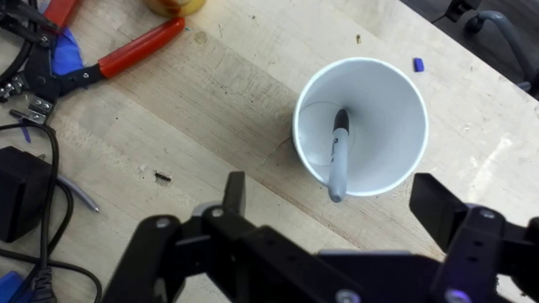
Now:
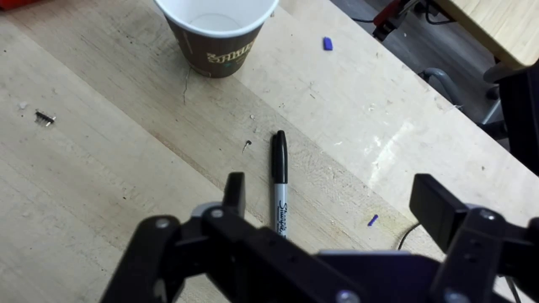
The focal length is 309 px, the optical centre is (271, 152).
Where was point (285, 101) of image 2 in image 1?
hidden
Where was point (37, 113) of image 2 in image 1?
[156, 174]
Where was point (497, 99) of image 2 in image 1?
out of view
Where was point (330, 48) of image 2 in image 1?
[421, 69]
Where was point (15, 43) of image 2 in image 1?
[124, 109]
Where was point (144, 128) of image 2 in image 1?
[249, 175]
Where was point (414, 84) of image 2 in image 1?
[512, 96]
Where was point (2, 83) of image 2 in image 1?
[121, 150]
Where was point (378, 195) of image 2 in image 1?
hidden
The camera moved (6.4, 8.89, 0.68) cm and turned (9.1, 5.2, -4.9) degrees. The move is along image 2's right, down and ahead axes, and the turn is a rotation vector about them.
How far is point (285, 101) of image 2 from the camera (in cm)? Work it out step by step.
In image 1: hidden, so can't triangulate
Depth by eye ≈ 30.8 cm
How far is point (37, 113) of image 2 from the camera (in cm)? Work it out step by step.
In image 1: (156, 174)
Lens distortion: small
Corrected for the turn = (156, 174) rotated by (-9.1, -5.2, 4.9) degrees = (116, 214)
Parallax in y = 214 - 113 = 101 px
Pixels from centre = 214 - 152 = 62 px
Depth = (focal length · move down - pixels from centre · move ahead) / parallax = (309 · 8.89 - 62 · 0.68) / 101 = (2747.01 - 42.16) / 101 = 2704.85 / 101 = 26.8 cm
